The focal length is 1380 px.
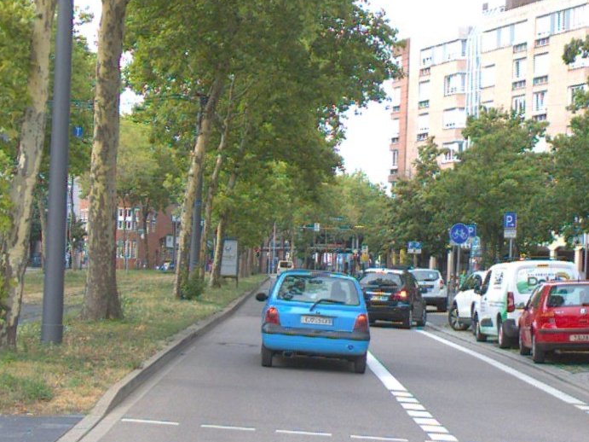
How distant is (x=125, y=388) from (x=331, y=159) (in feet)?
197

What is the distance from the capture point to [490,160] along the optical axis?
56162mm

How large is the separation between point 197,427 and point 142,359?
5.60 metres

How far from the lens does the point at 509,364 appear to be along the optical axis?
24.4m

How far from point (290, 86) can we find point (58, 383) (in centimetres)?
3392

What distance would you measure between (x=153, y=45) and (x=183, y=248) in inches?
265

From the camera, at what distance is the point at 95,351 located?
759 inches

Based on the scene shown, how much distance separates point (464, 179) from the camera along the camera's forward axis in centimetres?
5476

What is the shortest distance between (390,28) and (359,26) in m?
1.11

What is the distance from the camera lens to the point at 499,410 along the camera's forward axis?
53.5 feet

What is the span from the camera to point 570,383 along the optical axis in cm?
2084

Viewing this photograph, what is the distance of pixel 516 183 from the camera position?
53.3 metres

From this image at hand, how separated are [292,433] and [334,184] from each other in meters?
62.6

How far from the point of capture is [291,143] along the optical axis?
241 feet

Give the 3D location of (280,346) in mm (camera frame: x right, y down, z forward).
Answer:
(-207, 1671, 19276)

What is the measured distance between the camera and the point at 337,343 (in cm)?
1926

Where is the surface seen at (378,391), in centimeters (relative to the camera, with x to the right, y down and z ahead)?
(108, 207, 1757)

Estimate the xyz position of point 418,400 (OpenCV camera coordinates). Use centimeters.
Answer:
(150, 208, 1667)
